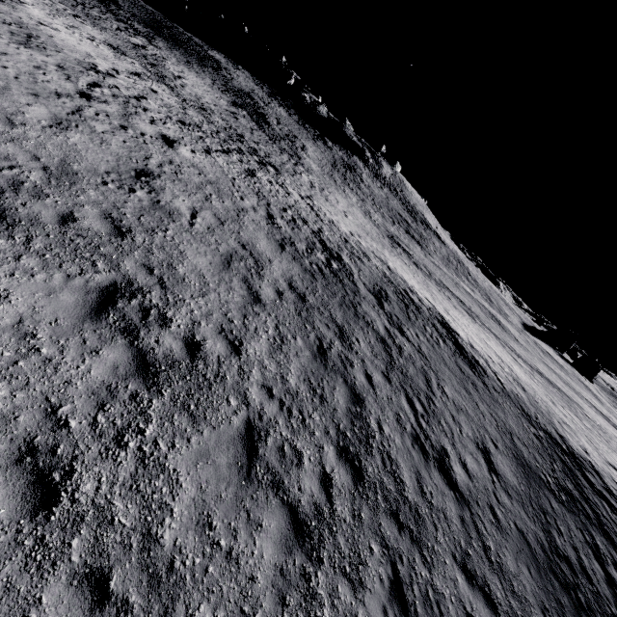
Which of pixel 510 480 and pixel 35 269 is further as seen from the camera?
pixel 510 480

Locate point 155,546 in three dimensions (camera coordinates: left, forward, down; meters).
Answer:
(2.10, 4.25, 3.27)

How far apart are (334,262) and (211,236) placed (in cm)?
732

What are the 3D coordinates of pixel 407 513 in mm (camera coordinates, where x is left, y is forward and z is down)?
(-2350, 7336, 4872)

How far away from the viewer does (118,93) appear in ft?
46.9

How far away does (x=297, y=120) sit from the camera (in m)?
61.2

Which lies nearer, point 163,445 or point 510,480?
point 163,445

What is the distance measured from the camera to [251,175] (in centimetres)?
1864

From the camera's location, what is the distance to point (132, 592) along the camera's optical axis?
384cm

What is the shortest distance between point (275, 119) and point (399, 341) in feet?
161

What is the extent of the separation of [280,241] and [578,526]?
15765mm

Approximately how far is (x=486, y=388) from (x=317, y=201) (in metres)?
19.5

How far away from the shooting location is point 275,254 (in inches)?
482

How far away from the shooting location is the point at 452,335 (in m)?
19.7

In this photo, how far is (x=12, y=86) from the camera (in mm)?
9125

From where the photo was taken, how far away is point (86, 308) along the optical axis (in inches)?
230

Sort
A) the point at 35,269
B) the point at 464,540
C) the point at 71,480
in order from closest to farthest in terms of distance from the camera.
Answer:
the point at 71,480
the point at 35,269
the point at 464,540

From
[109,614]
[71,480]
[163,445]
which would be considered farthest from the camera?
[163,445]

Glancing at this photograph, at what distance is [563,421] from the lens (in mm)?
20062

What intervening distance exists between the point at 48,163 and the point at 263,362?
7.49 meters

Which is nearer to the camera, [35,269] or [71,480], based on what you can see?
[71,480]

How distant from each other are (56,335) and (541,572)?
13.2 m

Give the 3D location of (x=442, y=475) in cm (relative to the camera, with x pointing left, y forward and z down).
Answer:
(-393, 901, 488)
